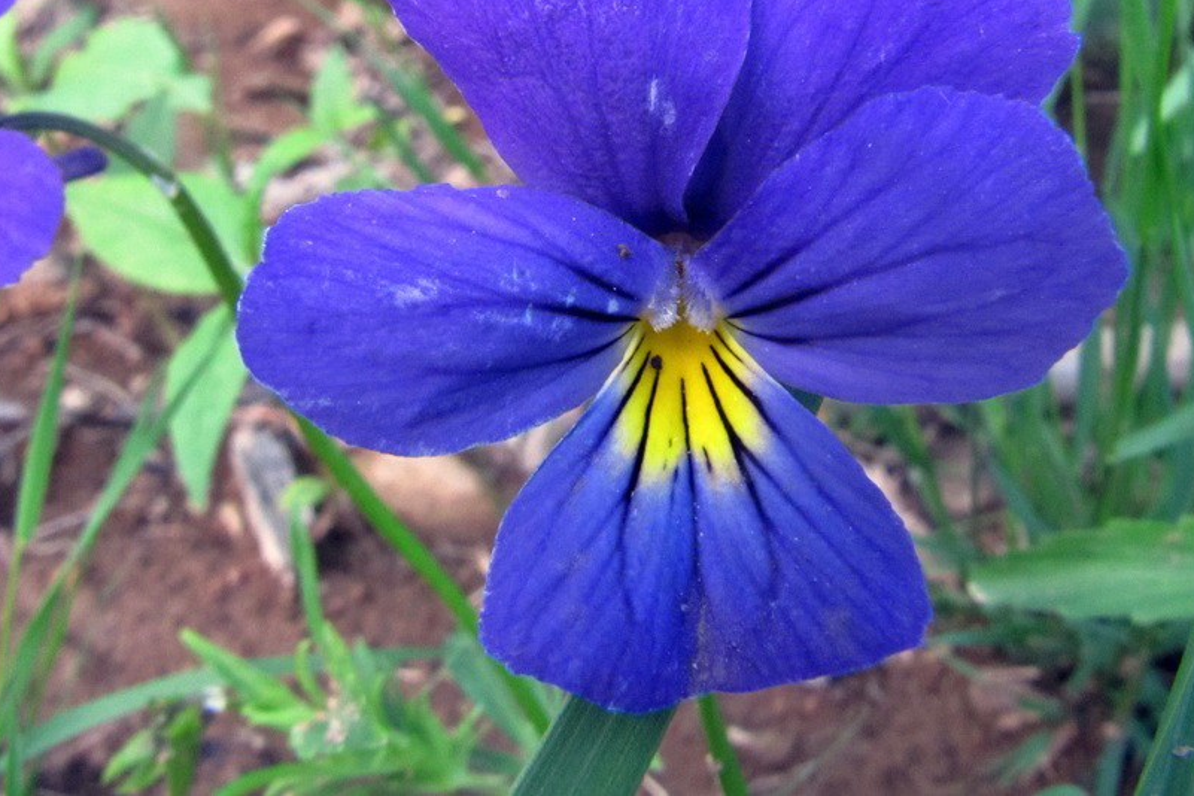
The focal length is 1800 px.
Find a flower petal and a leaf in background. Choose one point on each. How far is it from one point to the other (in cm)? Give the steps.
Flower petal: at (696, 540), depth ≈ 8.2 cm
Leaf in background: at (1127, 573), depth ≈ 10.8 cm
Difference across the image ≈ 2.8 cm
Depth difference = 10.8 − 8.2 = 2.6 cm
Straight-line distance = √(difference across the image² + depth difference²) = √(2.8² + 2.6²) = 3.8 cm
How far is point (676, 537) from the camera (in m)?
0.081
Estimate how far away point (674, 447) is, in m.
0.084
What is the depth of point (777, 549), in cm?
8.1
